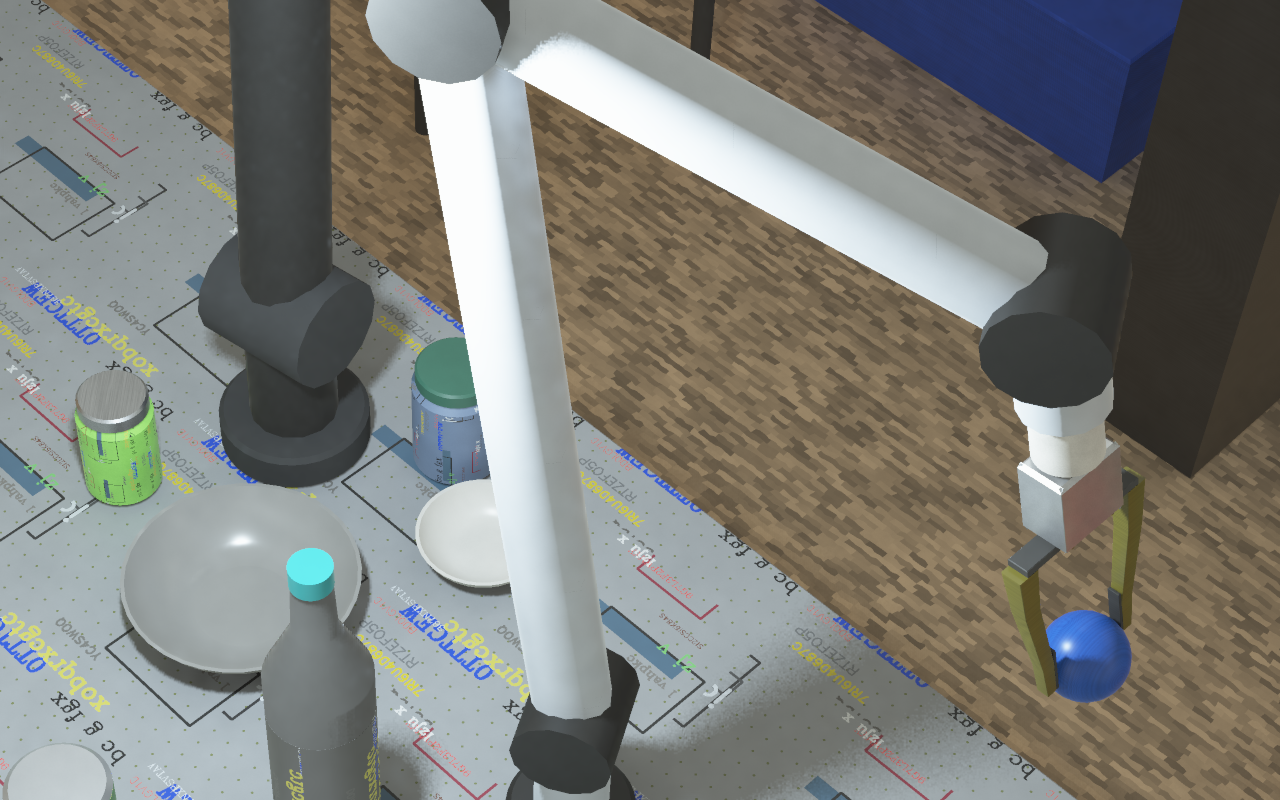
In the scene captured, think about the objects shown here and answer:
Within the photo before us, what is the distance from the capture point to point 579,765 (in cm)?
178.2

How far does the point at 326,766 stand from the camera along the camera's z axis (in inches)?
70.33

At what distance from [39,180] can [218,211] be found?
0.164m

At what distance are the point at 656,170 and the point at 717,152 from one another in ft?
7.723

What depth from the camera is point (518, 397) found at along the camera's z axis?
5.062 feet

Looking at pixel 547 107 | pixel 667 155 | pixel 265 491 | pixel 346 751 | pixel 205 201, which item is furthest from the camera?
pixel 547 107

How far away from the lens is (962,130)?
3793 millimetres

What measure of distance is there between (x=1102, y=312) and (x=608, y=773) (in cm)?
56.5

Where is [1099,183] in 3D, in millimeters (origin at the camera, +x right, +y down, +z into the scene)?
(650, -306, 3732)

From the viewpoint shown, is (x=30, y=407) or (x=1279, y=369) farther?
(x=1279, y=369)

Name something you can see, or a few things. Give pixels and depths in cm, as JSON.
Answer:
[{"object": "bowl", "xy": [463, 535], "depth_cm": 208.6}, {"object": "ball", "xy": [1089, 655], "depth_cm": 159.5}]

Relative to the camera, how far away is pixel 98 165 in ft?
7.720

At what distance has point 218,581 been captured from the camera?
6.708ft

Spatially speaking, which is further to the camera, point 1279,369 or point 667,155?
point 1279,369

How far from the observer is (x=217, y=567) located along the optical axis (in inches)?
80.84

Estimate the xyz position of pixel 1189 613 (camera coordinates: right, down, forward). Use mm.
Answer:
(672, 261, 3226)

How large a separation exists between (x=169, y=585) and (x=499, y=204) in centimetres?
70.7

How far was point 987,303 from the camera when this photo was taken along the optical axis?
1.389 meters
